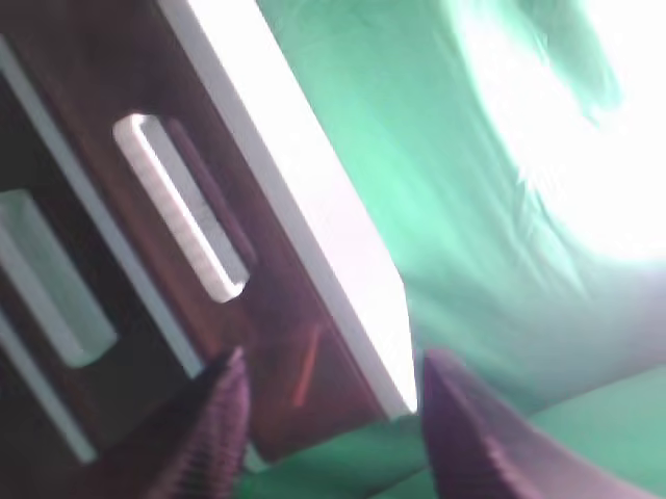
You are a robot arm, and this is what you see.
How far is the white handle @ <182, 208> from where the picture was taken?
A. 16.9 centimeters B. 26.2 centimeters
B
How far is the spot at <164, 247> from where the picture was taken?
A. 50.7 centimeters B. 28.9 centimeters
B
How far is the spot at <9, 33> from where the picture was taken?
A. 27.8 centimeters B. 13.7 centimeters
A
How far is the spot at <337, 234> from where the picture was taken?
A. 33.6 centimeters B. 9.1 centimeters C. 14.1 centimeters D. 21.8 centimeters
A
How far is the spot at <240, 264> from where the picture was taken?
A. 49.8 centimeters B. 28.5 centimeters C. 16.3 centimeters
B
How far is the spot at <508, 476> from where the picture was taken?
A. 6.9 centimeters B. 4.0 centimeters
A
